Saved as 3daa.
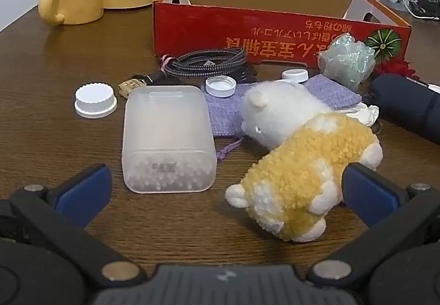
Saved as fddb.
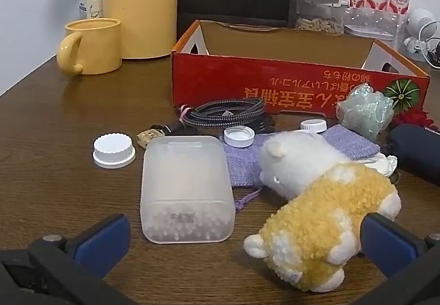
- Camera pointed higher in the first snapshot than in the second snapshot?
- No
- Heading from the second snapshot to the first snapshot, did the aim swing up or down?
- Down
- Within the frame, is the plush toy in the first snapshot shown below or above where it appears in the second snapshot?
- Above
